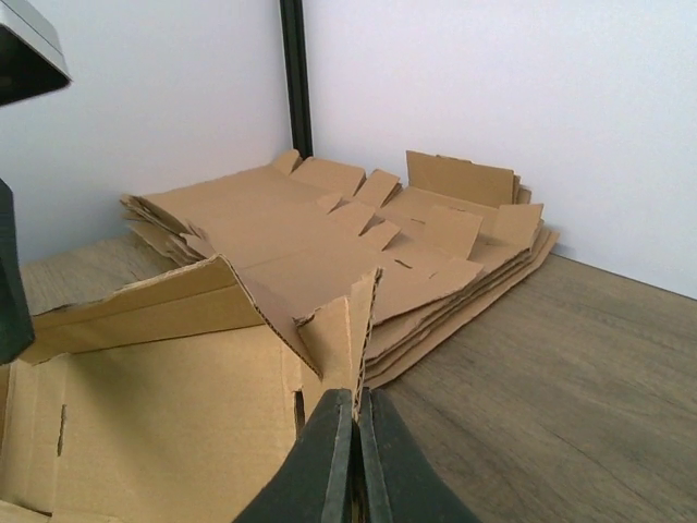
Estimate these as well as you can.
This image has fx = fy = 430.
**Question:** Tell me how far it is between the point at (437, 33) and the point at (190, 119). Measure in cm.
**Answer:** Around 41.3 cm, point to point.

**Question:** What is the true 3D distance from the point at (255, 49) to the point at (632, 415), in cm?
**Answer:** I get 74.3 cm.

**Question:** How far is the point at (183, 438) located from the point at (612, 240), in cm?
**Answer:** Estimated: 49.5 cm.

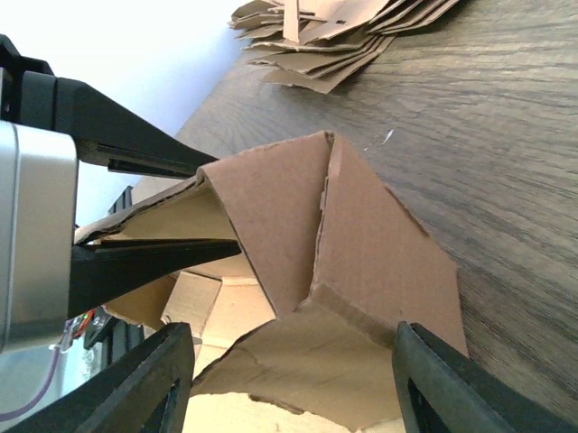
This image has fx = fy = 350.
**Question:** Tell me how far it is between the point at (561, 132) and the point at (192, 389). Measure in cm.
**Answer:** Around 18.2 cm, point to point.

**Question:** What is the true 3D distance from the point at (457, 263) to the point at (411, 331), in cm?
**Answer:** I get 8.7 cm.

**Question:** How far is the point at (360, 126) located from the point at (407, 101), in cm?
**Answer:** Estimated: 3.8 cm.

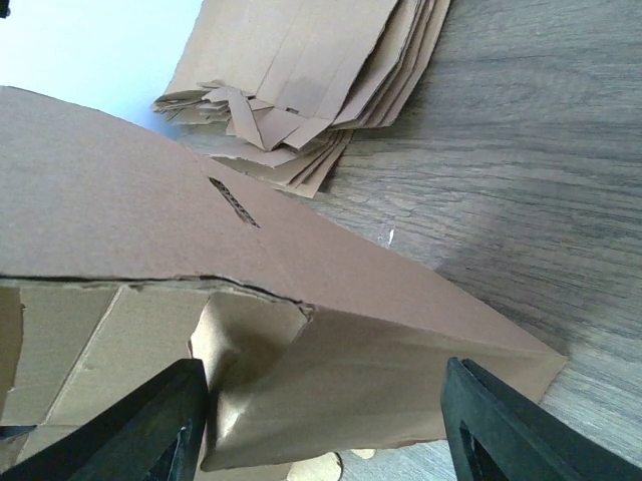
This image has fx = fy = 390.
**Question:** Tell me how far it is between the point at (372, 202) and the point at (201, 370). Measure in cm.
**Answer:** Around 23.9 cm, point to point.

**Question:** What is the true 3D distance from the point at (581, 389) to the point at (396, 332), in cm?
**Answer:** I get 14.8 cm.

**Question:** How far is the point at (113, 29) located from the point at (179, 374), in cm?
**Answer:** Estimated: 73.3 cm.

